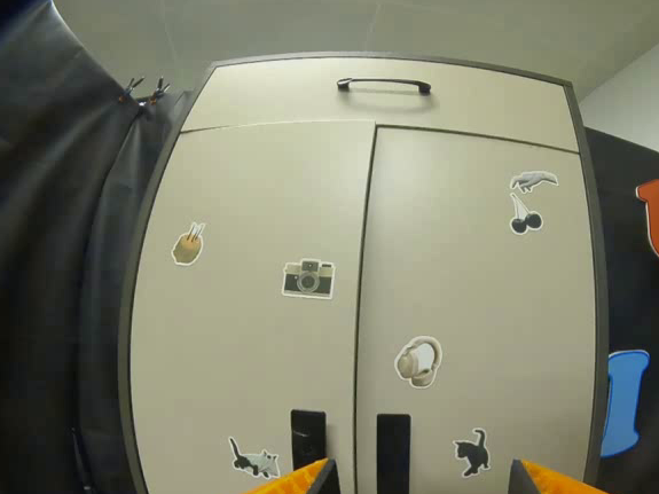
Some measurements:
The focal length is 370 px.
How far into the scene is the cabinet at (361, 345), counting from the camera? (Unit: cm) Around 31.5 cm
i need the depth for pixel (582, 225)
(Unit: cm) Around 32.6 cm
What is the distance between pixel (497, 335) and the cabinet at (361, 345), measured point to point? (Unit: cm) Around 12.7 cm
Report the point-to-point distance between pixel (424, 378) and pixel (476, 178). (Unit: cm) Around 23.7 cm
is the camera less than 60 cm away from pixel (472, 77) Yes
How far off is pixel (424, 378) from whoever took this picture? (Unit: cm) Around 29.6 cm
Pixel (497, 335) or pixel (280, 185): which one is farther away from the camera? Pixel (280, 185)
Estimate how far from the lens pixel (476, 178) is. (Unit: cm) Around 35.8 cm
